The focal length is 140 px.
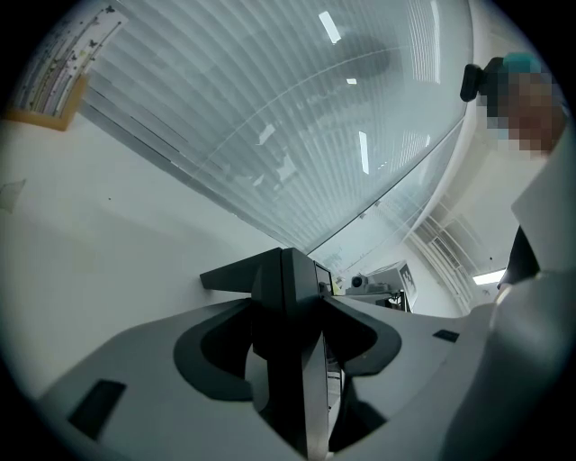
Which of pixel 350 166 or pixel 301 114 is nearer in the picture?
pixel 301 114

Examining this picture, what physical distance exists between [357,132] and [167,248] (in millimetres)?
467

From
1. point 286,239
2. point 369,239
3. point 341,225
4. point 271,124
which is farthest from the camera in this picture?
point 369,239

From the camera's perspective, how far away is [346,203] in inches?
19.63

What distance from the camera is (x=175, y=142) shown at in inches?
6.48

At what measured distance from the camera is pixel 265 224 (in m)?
0.409

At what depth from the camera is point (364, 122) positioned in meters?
0.277

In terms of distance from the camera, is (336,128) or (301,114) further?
(336,128)

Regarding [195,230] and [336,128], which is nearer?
[195,230]

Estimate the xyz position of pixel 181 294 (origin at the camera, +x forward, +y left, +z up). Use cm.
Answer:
(12.0, 11.9, -7.2)

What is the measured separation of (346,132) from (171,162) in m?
0.394

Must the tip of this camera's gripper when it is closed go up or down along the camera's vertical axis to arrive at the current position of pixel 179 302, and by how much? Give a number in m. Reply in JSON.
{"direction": "down", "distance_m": 0.024}

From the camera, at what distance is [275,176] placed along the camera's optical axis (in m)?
0.310

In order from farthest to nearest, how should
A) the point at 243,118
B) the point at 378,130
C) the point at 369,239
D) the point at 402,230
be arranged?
the point at 402,230, the point at 369,239, the point at 378,130, the point at 243,118

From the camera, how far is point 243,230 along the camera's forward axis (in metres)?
0.330

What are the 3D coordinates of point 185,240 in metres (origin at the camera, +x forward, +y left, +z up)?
(0.163, 0.143, -0.014)

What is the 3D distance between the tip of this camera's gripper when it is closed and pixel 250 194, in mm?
269

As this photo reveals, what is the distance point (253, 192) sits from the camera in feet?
1.033

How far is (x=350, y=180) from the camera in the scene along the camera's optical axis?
0.419m

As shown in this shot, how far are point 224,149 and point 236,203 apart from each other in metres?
0.133

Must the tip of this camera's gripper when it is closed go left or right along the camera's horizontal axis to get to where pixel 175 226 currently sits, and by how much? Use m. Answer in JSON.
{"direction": "left", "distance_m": 0.166}

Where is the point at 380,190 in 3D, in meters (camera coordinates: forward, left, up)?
(0.533, -0.415, 0.182)

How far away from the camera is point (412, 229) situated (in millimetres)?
2145

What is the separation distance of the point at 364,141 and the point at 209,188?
1.412ft

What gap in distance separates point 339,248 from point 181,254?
0.804 meters

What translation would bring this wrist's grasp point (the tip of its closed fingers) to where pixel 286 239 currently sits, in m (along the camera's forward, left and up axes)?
(0.396, 0.014, 0.021)

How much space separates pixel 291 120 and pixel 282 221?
27.9 centimetres
